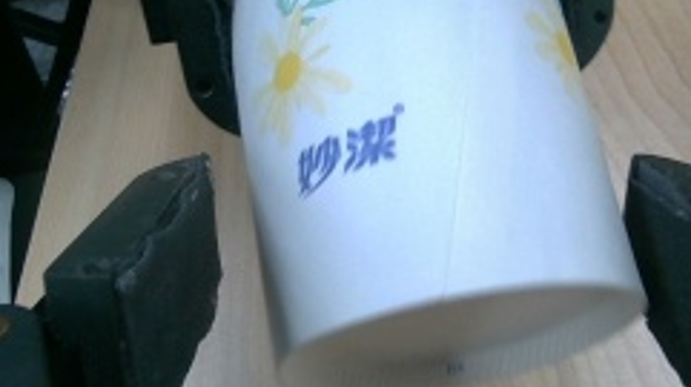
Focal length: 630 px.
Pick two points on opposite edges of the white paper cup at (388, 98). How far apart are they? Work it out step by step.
Actual size ≈ 5.1 cm
Edge pixels: (242, 120), (576, 70)
Size in the image = √((576 - 242)² + (120 - 70)²) = 338 px
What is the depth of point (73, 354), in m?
0.066
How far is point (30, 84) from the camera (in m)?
0.385
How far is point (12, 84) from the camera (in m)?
0.377
